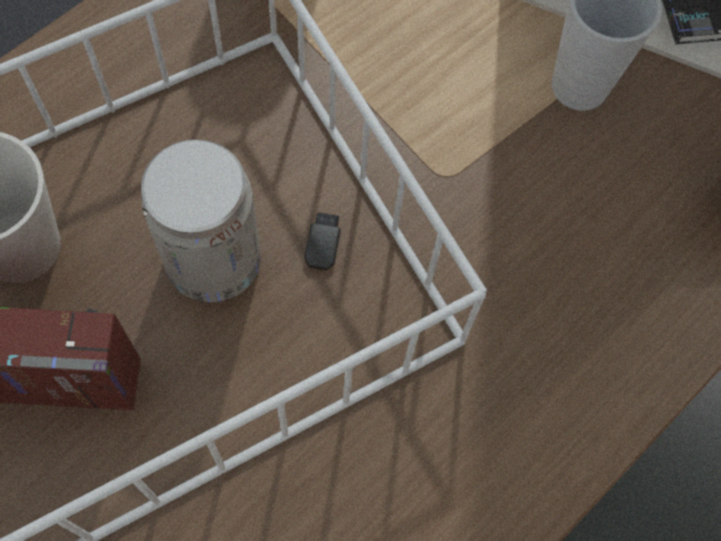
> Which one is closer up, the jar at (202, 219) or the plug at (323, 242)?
jar
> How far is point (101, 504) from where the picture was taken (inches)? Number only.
25.8
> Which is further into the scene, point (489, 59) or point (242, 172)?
point (489, 59)
